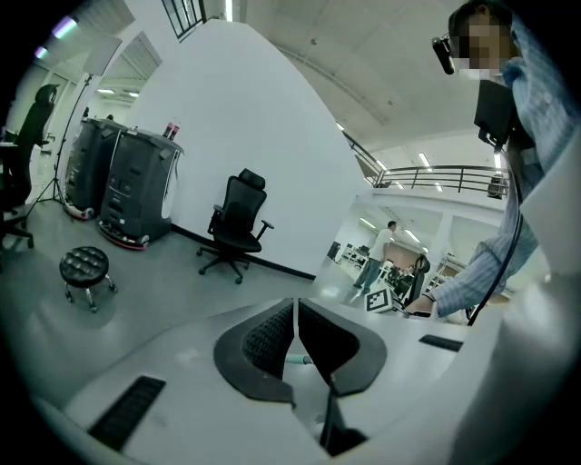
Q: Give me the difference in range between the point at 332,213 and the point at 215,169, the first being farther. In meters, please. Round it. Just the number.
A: 0.6
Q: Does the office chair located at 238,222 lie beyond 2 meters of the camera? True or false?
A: false
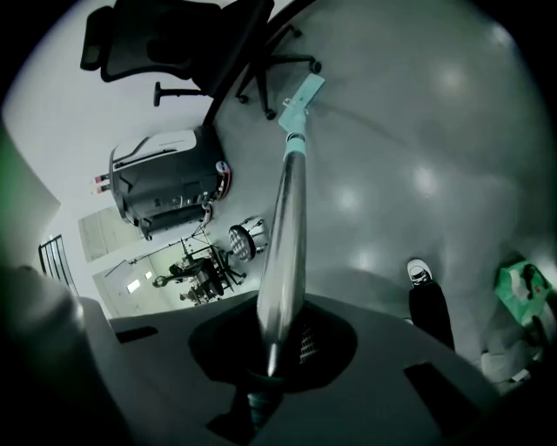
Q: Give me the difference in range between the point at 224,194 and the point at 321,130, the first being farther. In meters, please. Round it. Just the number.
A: 0.7
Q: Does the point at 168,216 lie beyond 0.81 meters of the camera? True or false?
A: true
